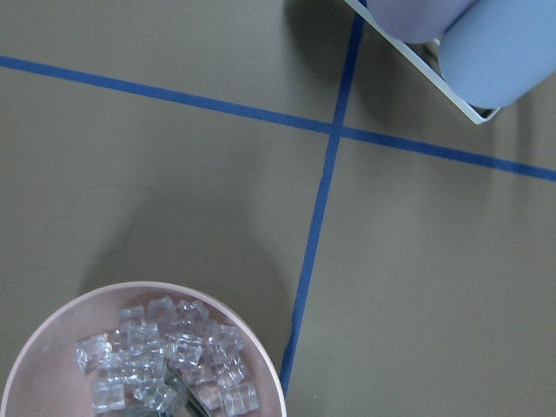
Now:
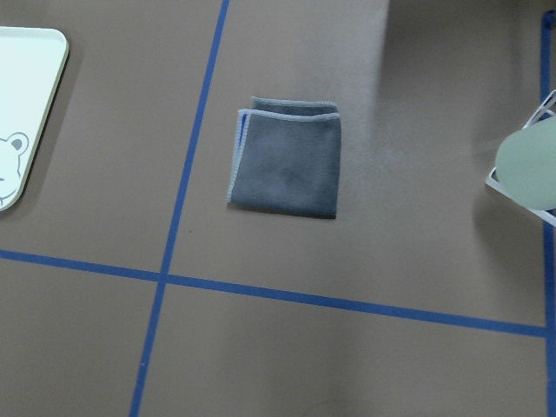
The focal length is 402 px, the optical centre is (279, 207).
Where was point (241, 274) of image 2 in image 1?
[21, 48]
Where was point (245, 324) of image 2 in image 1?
[21, 103]
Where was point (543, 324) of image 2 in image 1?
[330, 121]
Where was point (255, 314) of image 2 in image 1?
[34, 92]
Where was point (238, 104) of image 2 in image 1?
out of view
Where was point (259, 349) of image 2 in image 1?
[35, 130]
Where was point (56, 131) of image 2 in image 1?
out of view
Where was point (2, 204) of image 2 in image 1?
out of view
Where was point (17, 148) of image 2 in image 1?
out of view
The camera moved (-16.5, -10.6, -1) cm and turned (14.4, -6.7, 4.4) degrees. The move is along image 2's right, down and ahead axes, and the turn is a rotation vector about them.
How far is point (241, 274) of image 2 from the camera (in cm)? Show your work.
Match in image 1: (21, 48)
Lens distortion: small
Without the rotation = (21, 48) rotated by (-14.4, 6.7, -4.4) degrees = (89, 178)
Shift in x = 89 − 241 = -152 px
Pixels from centre = 89 − 279 = -190 px
Depth = (focal length × move right − pixels from centre × move ahead) / shift = (402 × (-16.5) − (-190) × (-1)) / (-152) = (-6633 − 190) / (-152) = -6823 / (-152) = 44.9 cm
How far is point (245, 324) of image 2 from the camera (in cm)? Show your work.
Match in image 1: (21, 103)
Lens distortion: small
Without the rotation = (21, 103) rotated by (-14.4, 6.7, -4.4) degrees = (86, 226)
Shift in x = 86 − 245 = -159 px
Pixels from centre = 86 − 279 = -193 px
Depth = (focal length × move right − pixels from centre × move ahead) / shift = (402 × (-16.5) − (-193) × (-1)) / (-159) = (-6633 − 193) / (-159) = -6826 / (-159) = 42.9 cm
